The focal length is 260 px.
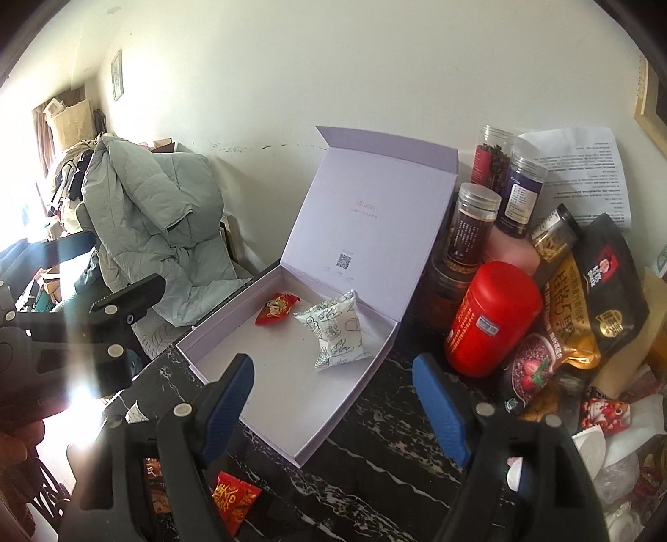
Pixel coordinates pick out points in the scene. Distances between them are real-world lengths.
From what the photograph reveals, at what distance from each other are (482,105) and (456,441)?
18.08 inches

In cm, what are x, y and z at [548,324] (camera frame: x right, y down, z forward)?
(27.2, 6.2, 23.9)

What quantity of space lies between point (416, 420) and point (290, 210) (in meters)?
0.61

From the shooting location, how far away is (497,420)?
0.06 meters

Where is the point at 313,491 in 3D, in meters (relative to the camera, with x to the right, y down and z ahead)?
(-0.022, 0.248, 0.216)

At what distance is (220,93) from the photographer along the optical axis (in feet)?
2.04

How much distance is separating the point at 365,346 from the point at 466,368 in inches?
6.14

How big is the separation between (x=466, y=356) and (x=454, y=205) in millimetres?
212

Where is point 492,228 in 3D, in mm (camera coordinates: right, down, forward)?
(214, -61, 301)

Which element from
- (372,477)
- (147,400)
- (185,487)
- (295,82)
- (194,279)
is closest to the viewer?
(185,487)

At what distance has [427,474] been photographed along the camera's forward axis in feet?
0.74

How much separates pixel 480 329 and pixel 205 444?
312 mm

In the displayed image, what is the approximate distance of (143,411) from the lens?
0.27m

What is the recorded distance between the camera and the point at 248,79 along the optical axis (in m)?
0.54

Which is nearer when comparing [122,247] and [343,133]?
[343,133]

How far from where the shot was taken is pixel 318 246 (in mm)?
409

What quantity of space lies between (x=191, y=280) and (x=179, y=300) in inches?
4.12

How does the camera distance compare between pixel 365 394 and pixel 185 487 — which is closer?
pixel 185 487

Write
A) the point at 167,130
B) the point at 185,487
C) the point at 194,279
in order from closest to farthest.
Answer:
1. the point at 185,487
2. the point at 194,279
3. the point at 167,130

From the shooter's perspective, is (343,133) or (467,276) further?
(343,133)

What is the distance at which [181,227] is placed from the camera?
748 mm

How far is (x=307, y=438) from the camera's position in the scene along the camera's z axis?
268 millimetres

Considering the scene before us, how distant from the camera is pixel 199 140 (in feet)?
2.62
